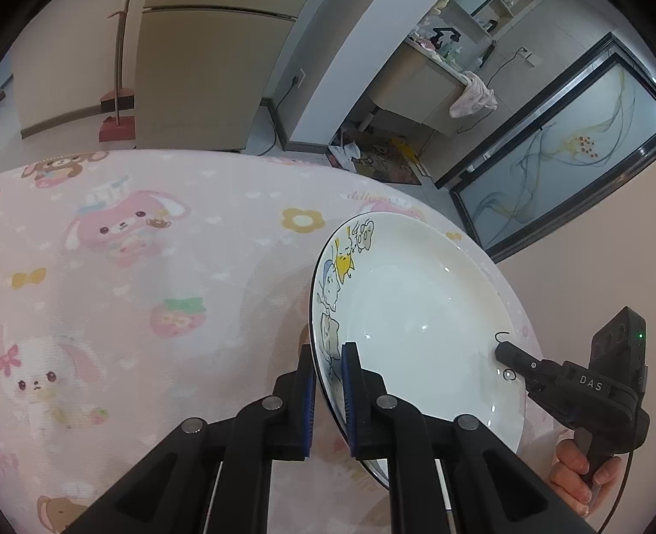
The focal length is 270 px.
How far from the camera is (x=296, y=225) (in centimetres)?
19.7

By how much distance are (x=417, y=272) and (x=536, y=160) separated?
1.93m

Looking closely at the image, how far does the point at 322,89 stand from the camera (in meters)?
1.01

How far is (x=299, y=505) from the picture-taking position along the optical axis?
4.24 inches

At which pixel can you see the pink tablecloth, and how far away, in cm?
[156, 258], 13.8 cm

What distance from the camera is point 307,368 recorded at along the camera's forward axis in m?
0.10

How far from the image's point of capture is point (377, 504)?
0.12 m

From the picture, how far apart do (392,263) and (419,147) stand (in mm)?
2174

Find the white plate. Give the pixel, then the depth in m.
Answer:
(419, 318), 0.183 m

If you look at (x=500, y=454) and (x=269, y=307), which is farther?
(x=269, y=307)

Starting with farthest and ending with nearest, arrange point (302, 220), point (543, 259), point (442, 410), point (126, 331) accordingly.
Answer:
point (543, 259)
point (302, 220)
point (442, 410)
point (126, 331)

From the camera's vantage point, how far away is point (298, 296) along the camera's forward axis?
172mm

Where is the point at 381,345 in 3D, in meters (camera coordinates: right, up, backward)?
(0.033, -0.049, -0.157)

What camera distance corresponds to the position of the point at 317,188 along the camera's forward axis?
0.23m

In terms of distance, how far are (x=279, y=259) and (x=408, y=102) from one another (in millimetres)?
1428

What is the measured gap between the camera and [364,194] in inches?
9.93

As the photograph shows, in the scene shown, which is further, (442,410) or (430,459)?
(442,410)

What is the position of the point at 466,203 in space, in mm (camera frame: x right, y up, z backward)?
(1112, 525, -1880)

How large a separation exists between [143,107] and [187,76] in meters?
0.21
